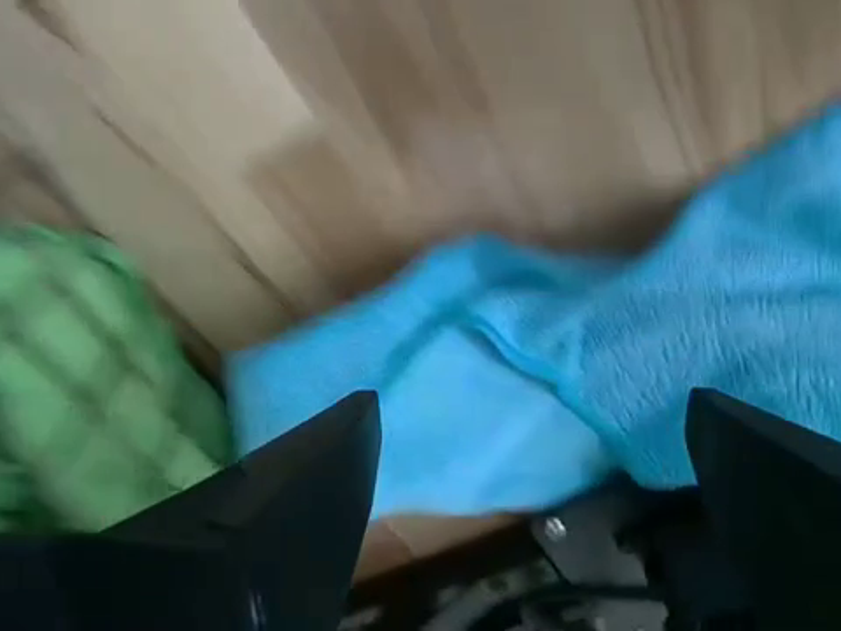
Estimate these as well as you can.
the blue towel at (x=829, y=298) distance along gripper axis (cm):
10
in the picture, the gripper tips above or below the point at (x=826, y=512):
above
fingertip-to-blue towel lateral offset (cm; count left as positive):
-11
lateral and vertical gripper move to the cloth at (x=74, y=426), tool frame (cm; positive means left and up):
13, -3
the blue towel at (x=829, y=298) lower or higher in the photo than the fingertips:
higher
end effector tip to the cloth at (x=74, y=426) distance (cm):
14
